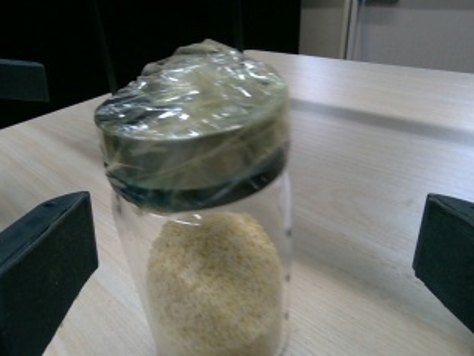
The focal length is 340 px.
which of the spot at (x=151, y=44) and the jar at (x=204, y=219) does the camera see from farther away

The spot at (x=151, y=44) sits farther back.

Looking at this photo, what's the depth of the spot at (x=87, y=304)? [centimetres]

16.8 centimetres, roughly.

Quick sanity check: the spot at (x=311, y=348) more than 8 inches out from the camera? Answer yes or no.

no

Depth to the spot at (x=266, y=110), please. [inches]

The depth is 3.3 inches.

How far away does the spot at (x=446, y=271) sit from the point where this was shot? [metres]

Estimated at 0.084 metres.

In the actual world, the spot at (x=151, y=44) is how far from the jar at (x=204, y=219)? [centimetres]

106.6 centimetres

